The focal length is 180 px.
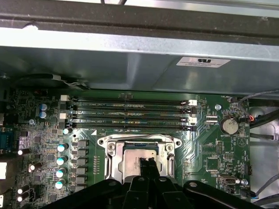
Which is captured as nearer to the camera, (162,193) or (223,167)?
(162,193)

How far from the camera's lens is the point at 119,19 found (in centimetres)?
6.9

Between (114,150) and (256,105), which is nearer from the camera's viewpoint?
(114,150)

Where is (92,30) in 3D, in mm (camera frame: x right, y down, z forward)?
(-18, -29, 69)

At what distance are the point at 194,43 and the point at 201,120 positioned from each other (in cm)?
17.0

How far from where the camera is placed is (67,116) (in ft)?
0.65

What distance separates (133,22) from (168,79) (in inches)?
3.87

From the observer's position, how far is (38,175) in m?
0.20

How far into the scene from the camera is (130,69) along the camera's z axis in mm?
142

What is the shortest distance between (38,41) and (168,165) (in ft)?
0.62

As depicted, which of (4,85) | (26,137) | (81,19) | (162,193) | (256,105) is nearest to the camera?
(81,19)

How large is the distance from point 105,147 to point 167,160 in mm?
77

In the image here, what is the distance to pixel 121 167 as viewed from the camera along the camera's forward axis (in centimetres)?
20.7

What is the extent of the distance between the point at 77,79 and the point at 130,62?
0.09 meters

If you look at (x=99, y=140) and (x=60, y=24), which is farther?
(x=99, y=140)

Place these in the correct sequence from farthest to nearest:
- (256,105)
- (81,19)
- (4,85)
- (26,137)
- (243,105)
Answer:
1. (256,105)
2. (243,105)
3. (26,137)
4. (4,85)
5. (81,19)

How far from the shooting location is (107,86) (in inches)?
8.28

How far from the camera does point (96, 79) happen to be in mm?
183

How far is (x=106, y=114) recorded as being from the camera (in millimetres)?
215

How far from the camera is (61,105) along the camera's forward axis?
0.20 m

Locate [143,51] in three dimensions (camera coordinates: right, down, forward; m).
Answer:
(0.002, -0.021, 0.070)

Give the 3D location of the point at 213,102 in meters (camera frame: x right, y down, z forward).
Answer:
(0.097, -0.003, 0.229)
